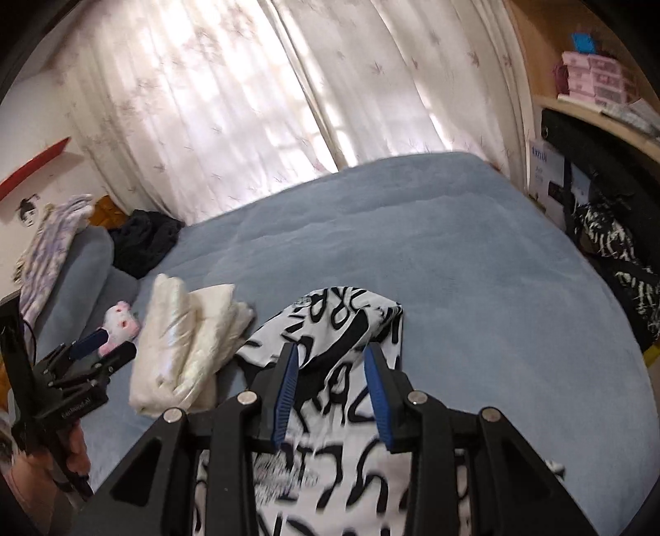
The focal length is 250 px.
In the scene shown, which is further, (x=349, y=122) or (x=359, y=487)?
(x=349, y=122)

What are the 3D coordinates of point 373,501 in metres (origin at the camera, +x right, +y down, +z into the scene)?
(0.052, 0.263, 0.222)

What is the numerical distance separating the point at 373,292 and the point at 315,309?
4.43 inches

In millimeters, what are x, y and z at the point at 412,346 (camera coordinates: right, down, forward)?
(126, 94, 368)

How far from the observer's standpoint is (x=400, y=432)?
7.0 cm

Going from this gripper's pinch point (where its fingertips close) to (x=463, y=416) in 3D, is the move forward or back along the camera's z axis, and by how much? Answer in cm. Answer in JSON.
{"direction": "back", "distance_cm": 5.8}

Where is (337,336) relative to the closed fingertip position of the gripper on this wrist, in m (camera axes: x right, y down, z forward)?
(0.010, 0.048, 0.285)

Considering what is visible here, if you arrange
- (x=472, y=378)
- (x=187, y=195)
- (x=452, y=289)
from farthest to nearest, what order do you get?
(x=187, y=195)
(x=452, y=289)
(x=472, y=378)

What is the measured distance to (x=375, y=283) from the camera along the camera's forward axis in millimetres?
485

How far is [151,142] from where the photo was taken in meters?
0.90

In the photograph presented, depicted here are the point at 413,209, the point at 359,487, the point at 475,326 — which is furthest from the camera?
the point at 413,209

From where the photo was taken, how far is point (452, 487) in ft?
0.14

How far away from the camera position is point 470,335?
0.34 metres

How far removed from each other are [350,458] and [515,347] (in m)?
0.28

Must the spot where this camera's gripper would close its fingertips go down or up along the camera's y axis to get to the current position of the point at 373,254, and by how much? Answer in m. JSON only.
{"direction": "up", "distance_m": 0.105}

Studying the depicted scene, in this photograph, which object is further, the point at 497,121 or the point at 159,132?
the point at 159,132

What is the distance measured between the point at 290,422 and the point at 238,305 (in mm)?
265

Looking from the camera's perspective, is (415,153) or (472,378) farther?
(415,153)

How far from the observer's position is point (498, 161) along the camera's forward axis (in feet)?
2.42

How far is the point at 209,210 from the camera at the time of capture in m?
1.20

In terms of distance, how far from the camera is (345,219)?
0.70 meters

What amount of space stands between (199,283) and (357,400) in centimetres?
63.4

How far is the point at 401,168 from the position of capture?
80.9 cm

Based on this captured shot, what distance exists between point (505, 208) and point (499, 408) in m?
0.48

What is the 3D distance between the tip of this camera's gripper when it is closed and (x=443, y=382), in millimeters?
258

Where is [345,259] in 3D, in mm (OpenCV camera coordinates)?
(33, -58, 569)

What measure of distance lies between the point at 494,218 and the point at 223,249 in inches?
33.26
